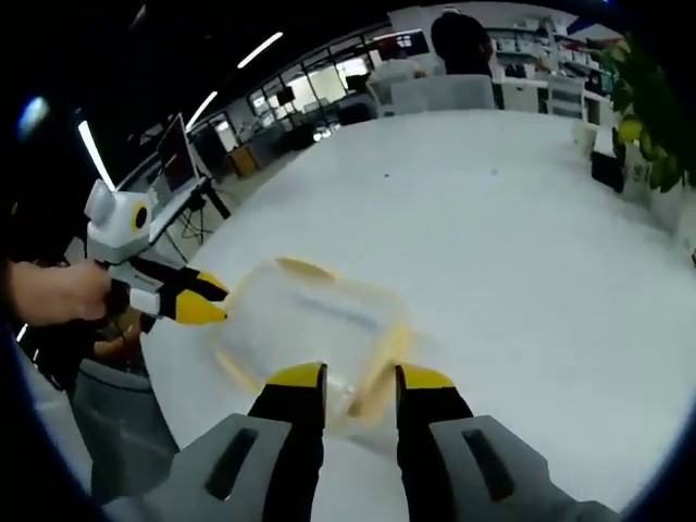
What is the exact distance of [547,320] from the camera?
153 mm

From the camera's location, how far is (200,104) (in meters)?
3.760

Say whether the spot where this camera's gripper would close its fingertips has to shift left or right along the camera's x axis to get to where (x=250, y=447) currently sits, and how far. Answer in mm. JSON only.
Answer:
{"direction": "left", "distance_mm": 42}

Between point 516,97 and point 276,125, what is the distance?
15.682 ft

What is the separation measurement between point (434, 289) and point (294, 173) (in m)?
0.621

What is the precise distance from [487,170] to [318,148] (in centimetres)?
68.3

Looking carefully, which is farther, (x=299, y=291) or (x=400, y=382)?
(x=299, y=291)

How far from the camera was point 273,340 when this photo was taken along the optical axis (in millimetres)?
249

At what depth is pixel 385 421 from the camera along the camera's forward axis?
154mm

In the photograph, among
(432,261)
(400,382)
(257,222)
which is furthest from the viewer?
(257,222)

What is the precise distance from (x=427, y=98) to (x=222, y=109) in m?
6.102

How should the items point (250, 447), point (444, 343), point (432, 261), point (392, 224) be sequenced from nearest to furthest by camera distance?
point (250, 447)
point (444, 343)
point (432, 261)
point (392, 224)

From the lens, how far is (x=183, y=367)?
26.6 centimetres

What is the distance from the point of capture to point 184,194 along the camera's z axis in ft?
1.888

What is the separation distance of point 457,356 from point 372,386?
0.092 m

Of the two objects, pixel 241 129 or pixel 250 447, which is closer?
pixel 250 447

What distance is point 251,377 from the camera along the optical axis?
0.726 feet

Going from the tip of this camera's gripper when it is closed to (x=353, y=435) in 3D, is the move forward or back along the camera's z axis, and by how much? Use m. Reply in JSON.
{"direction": "forward", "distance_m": 0.025}

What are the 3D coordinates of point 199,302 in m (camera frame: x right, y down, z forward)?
(-0.138, 0.034, 0.165)

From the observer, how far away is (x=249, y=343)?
0.848ft

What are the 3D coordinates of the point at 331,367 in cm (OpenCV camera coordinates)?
(-2.6, 9.8, 20.5)

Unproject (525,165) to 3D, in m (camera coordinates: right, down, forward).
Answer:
(0.310, -0.183, 0.314)

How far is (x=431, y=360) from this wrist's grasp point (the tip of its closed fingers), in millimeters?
76

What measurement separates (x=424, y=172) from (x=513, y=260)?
0.255m

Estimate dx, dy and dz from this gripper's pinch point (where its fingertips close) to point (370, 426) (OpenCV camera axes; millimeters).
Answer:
(-1, 77, 27)

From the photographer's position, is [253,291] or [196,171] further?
[196,171]

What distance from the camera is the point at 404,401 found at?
0.077 m
